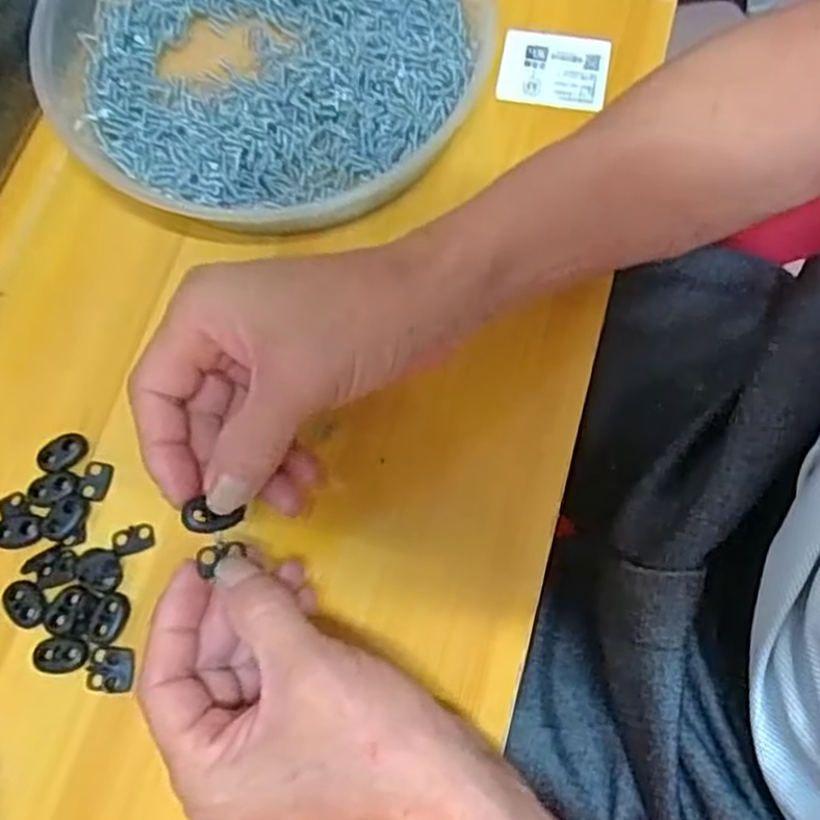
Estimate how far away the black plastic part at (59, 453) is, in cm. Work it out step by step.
Endpoints: (37, 466), (87, 441)
Physical span ≈ 2.6 cm
Span in pixels = √((87 - 37)² + (466 - 441)²) = 56 px
Focal length ≈ 780 px
Distance from the camera = focal length × physical span / span in pixels = 780 × 2.6 / 56 = 36.2 cm
